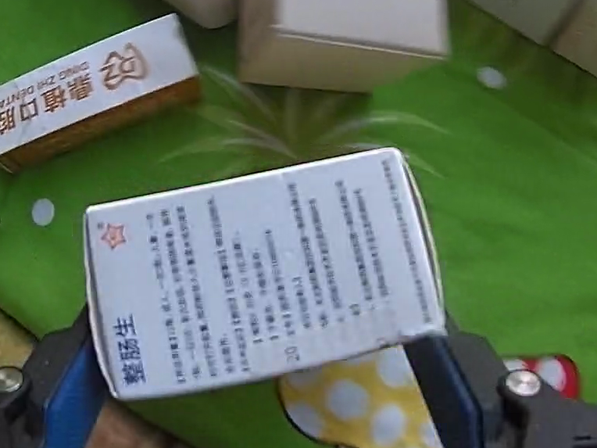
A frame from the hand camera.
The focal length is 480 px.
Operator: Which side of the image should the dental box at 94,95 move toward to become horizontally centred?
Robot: right
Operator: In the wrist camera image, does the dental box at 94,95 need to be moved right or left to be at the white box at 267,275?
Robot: right
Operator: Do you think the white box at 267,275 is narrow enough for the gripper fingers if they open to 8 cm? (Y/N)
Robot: Y
